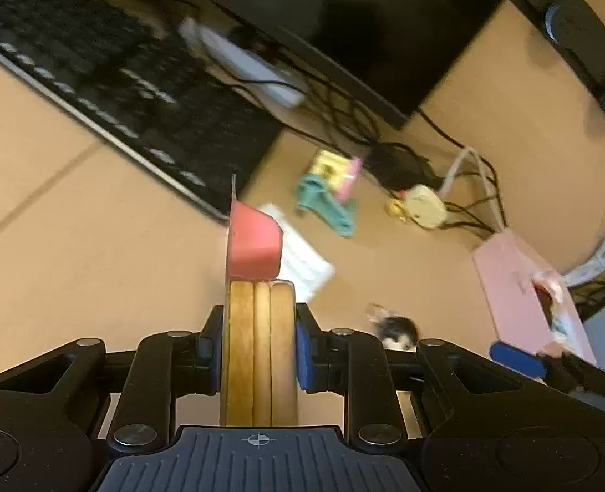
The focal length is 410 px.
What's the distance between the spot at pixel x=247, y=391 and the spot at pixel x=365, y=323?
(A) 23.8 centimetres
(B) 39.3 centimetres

A

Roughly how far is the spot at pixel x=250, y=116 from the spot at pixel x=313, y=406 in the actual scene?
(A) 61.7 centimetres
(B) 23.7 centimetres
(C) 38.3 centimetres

B

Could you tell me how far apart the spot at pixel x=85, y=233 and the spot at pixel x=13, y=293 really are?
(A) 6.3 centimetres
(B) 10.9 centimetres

A

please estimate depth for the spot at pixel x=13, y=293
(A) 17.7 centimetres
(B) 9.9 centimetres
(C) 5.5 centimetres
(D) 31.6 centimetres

A

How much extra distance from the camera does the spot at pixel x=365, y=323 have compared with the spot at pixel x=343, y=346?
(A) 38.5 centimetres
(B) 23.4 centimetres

B

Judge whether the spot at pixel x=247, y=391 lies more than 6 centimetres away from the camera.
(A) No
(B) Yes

B

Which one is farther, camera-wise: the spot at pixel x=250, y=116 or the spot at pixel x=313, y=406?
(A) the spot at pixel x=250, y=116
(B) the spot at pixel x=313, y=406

A

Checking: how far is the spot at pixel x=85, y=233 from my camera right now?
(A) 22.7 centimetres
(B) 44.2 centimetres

A

